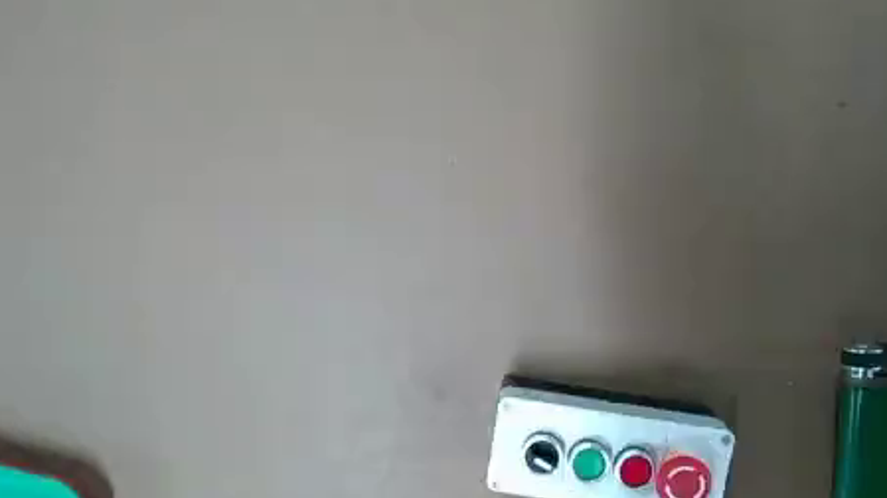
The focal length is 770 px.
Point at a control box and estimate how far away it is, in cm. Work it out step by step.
Location: (571, 443)
Edges: (495, 433), (727, 469)
Apparent size = √((727 - 495)² + (469 - 433)²) = 235 px
Real size ≈ 16.8 cm
Distance = focal length · real size / apparent size = 770 · 16.8 / 235 = 55.0 cm
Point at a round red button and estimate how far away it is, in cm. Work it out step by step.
Location: (682, 487)
Edges: (656, 482), (710, 482)
Apparent size = 710 - 656 = 54 px
Real size ≈ 3.7 cm
Distance = focal length · real size / apparent size = 770 · 3.7 / 54 = 52.8 cm
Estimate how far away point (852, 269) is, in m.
0.591
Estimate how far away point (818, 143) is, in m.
0.576
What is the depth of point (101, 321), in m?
0.605
